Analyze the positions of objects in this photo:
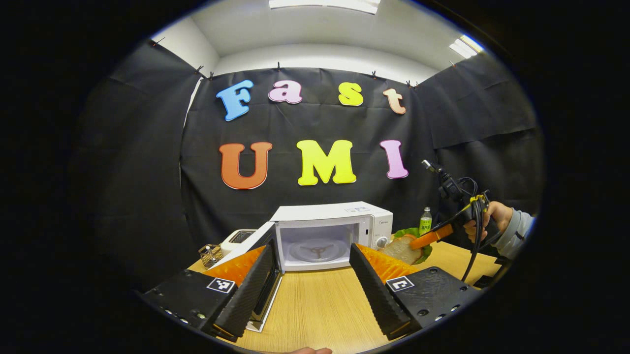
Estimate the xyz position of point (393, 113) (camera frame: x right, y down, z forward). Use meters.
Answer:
(0.610, -0.563, 0.979)

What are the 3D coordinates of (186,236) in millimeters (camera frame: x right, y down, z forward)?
(-790, 408, 690)

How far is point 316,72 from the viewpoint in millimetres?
940

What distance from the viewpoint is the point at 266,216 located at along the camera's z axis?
32.77 inches

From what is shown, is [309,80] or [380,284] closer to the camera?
[380,284]

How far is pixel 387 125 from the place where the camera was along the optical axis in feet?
3.163

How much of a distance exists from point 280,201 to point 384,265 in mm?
800

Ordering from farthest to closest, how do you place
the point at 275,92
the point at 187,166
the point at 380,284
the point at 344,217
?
the point at 275,92 → the point at 187,166 → the point at 344,217 → the point at 380,284

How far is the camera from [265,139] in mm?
874

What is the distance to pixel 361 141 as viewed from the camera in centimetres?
94.1

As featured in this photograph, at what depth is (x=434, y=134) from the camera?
0.928 meters

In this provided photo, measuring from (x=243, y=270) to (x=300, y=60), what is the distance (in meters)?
1.447

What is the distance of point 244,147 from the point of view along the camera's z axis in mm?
843

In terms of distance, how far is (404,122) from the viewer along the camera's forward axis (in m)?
0.968

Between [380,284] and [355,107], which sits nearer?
[380,284]

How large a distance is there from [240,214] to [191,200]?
1.135 ft

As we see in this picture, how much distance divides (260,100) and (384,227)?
1047mm

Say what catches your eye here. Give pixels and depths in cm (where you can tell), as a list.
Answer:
- green bottle (425, 221): 55.6 cm
- sandwich (401, 248)
- toaster (236, 238): 46.1 cm
- white microwave (364, 221): 45.9 cm
- wire basket (210, 254)
